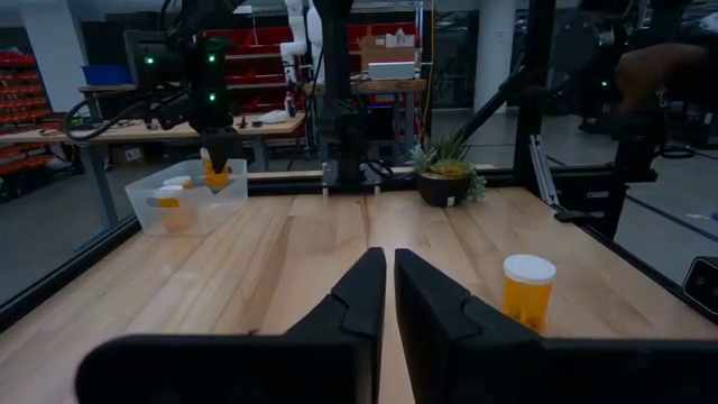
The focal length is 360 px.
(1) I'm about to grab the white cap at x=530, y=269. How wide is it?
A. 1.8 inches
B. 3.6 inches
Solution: A. 1.8 inches
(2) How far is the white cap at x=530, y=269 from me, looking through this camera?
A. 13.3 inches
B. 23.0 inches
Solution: A. 13.3 inches
